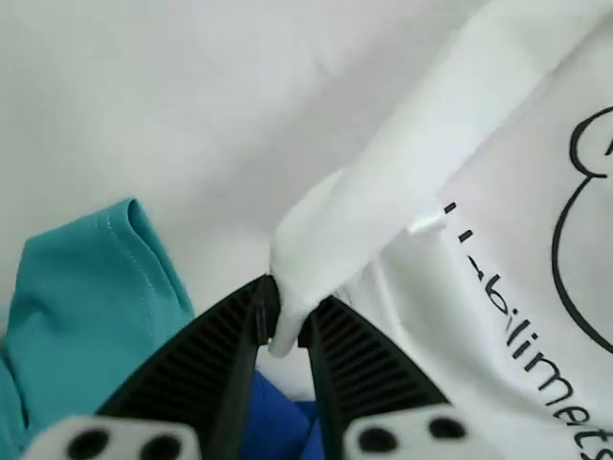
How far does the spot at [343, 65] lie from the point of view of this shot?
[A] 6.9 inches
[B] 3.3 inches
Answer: A
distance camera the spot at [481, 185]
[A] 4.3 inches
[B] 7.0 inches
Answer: B
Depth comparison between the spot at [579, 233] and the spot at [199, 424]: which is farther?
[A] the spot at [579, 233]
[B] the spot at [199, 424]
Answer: A
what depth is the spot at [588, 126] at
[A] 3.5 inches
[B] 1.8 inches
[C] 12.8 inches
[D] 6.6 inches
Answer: D
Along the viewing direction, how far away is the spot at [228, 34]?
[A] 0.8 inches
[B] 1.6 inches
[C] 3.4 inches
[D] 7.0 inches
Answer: D
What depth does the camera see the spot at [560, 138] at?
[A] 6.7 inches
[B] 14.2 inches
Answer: A
